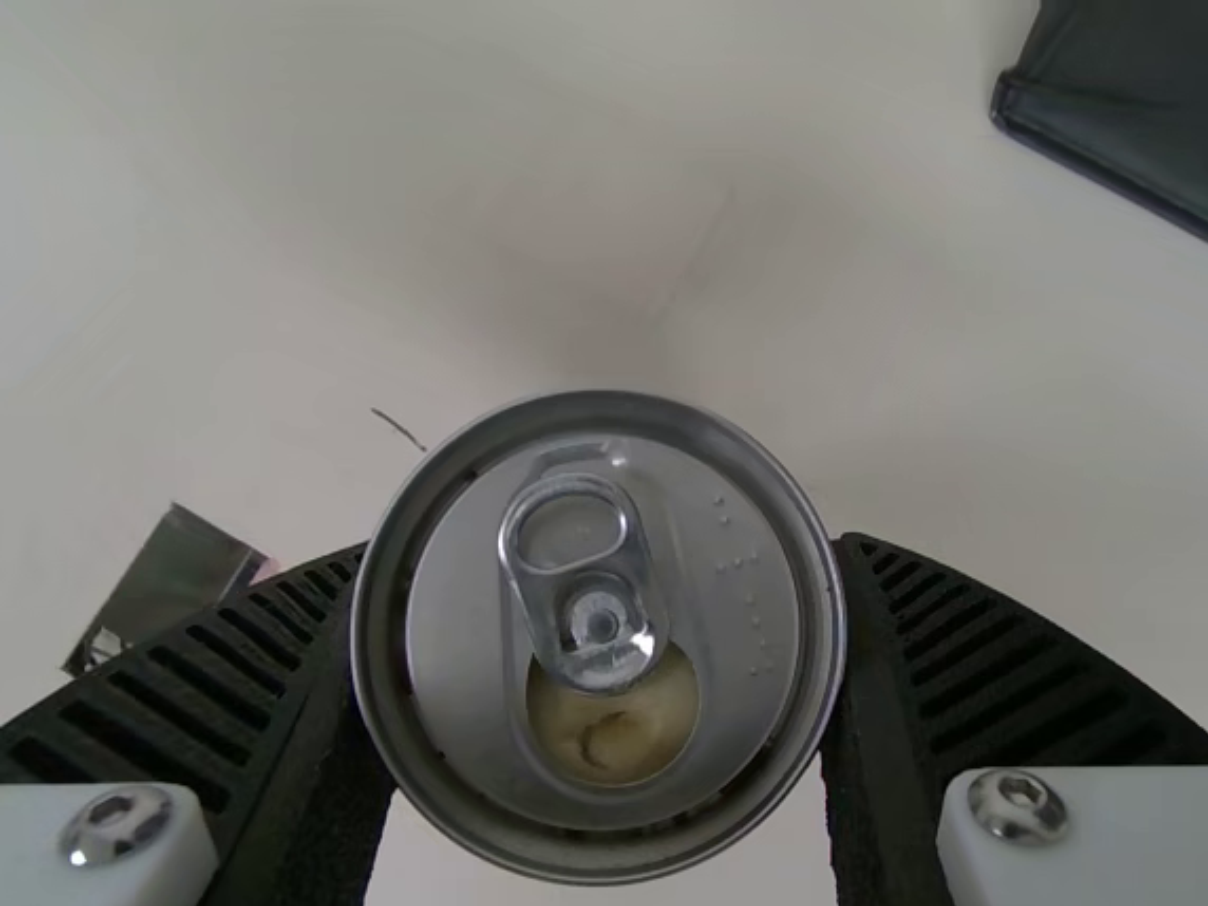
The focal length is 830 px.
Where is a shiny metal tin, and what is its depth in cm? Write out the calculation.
Pixel: (706, 558)
Edges: (353, 637), (843, 637)
Size in the image = 843 − 353 = 490 px
True size ≈ 5.4 cm
Distance = focal length × true size / size in the image = 830 × 5.4 / 490 = 9.1 cm
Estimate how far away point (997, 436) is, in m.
0.265
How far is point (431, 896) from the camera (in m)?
0.244
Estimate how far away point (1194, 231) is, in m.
0.273
